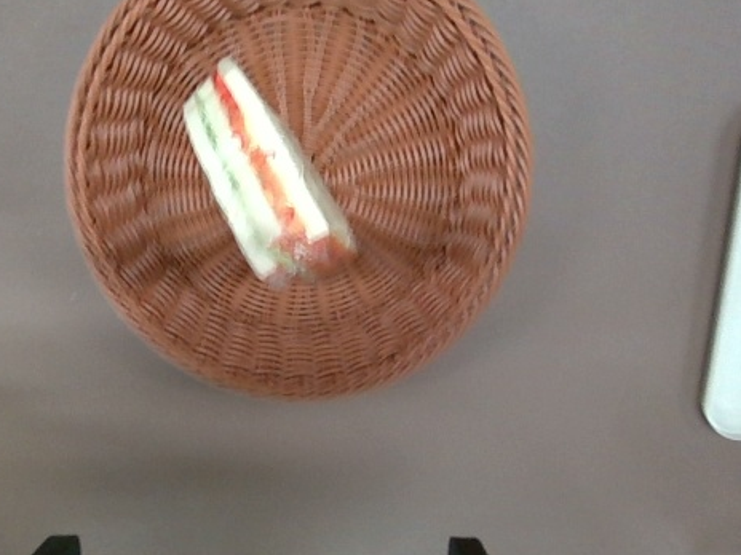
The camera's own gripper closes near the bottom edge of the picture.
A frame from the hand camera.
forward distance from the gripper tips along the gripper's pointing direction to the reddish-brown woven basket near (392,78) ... 0.273 meters
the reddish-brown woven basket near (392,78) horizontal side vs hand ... right
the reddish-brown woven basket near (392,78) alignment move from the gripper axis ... right 0.063 meters and up 0.184 meters
